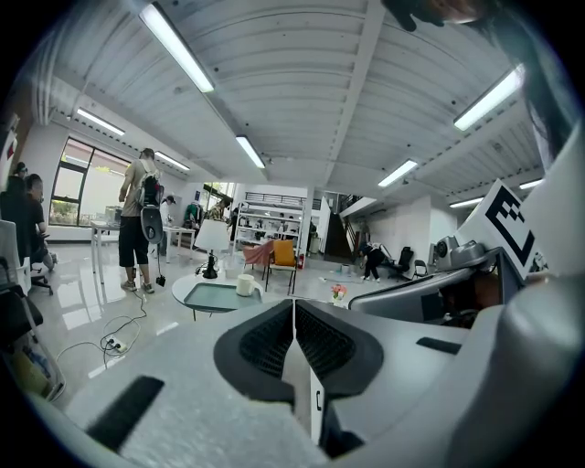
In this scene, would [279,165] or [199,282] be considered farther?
[279,165]

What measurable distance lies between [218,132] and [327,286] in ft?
13.00

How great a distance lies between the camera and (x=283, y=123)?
202.1 cm

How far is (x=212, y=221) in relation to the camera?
0.74 metres

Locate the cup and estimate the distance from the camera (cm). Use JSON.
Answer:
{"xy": [245, 284], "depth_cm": 62.2}

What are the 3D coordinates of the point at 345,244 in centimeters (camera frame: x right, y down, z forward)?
(191.2, 41.4, 480.2)

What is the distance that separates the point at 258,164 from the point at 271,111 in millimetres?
1343

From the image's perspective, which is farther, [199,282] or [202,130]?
[202,130]

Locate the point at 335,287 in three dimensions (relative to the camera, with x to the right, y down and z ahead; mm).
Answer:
(376, 478, 1139)

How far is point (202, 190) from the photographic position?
5090 mm

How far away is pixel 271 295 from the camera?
2.03 metres

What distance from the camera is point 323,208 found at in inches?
192.45

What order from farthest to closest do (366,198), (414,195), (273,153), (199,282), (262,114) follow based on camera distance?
(366,198)
(414,195)
(273,153)
(262,114)
(199,282)

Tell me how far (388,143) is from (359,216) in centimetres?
363.7

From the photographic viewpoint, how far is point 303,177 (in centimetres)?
415.5

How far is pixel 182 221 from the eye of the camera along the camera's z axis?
449.0 cm

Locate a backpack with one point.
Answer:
[152,195]

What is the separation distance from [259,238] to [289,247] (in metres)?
1.99

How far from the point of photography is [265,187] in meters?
4.78
